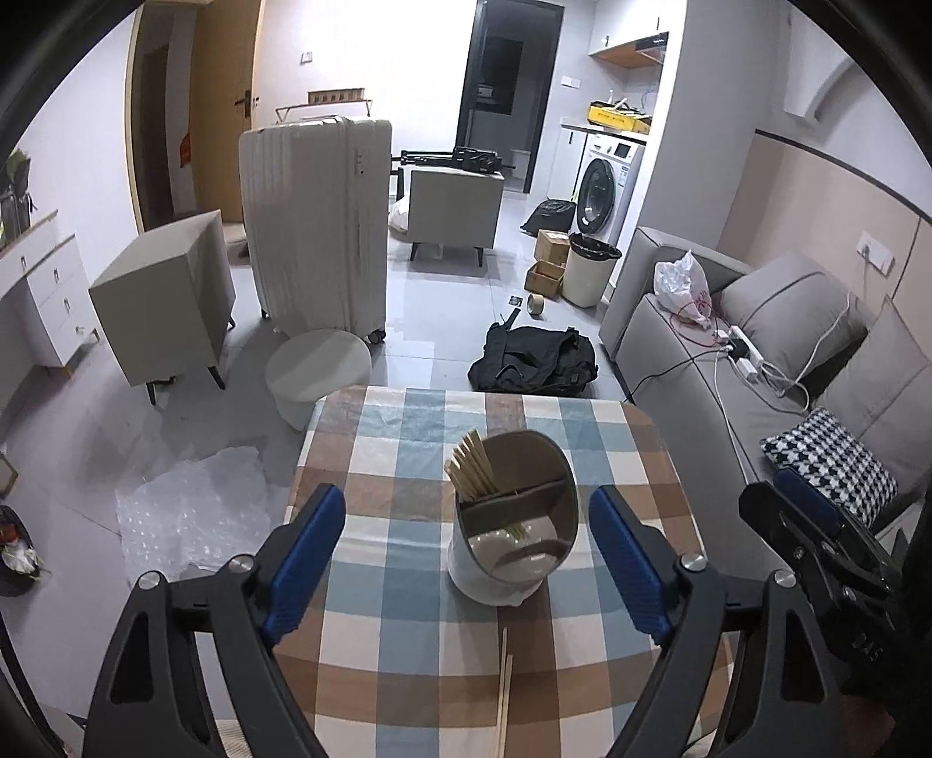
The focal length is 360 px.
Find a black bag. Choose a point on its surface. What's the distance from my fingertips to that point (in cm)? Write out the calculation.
Where the fingertips would meet: pixel (464, 492), depth ≈ 13.1 cm
Black bag: pixel (529, 359), depth ≈ 110.7 cm
Ahead = object depth - fingertip depth = 110.7 - 13.1 = 97.6 cm
Right of the fingertips ≈ 19.9 cm
Down from the fingertips ≈ -15.6 cm
Straight-line distance = √(ahead² + right² + down²) = √(97.6² + 19.9² + (-15.6)²) = 100.8 cm
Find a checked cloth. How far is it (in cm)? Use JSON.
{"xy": [389, 664], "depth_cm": 28.9}
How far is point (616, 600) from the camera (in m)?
0.36
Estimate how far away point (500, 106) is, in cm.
322.7
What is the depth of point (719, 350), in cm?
80.1
